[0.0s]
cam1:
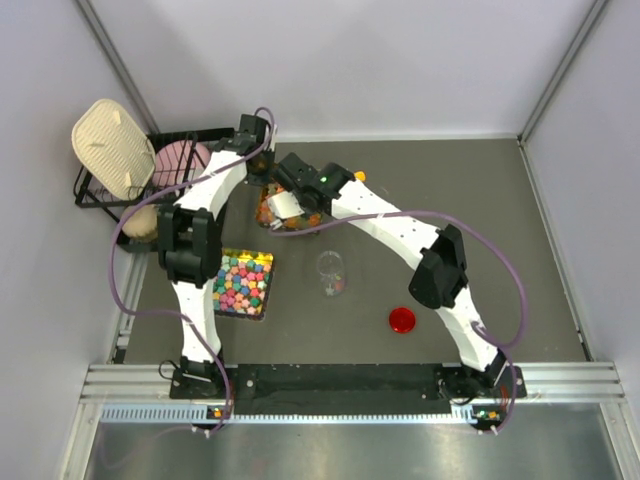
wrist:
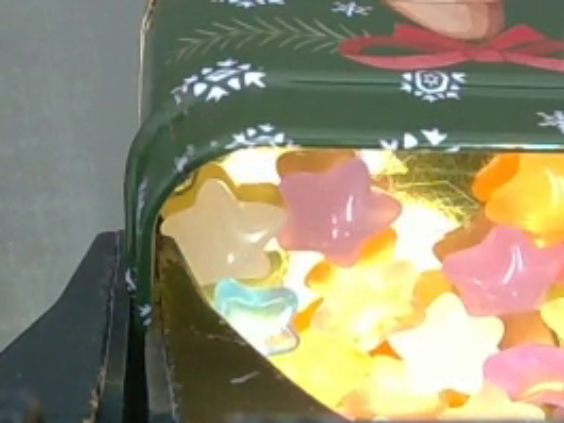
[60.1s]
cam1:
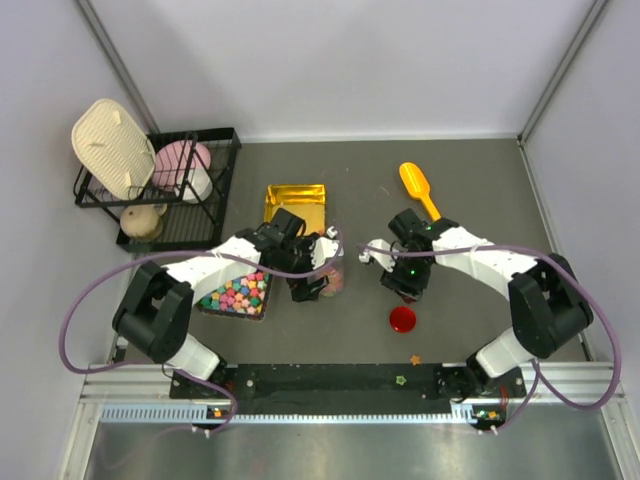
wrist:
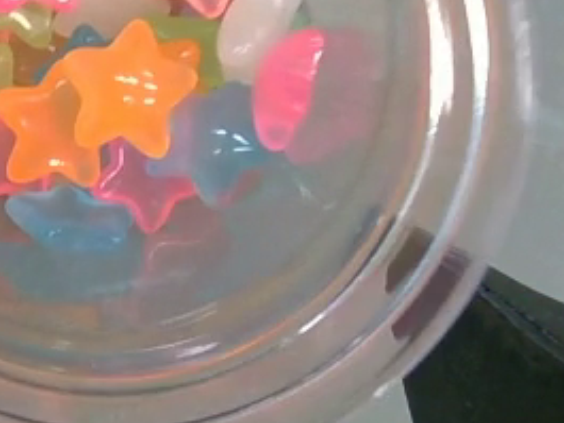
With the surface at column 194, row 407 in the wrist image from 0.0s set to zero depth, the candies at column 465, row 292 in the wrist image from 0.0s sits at 3.7 inches.
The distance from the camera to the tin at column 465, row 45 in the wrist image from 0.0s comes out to 4.5 inches.
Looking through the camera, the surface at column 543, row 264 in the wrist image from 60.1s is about 8.8 inches away.
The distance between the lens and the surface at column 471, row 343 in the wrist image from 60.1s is 4.7 inches.
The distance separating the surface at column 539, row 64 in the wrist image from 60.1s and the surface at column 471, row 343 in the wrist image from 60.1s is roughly 4.4 inches.
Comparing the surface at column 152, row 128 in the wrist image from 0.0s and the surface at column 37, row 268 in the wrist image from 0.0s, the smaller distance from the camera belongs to the surface at column 152, row 128 in the wrist image from 0.0s.
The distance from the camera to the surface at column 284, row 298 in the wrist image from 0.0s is 6.3 inches.
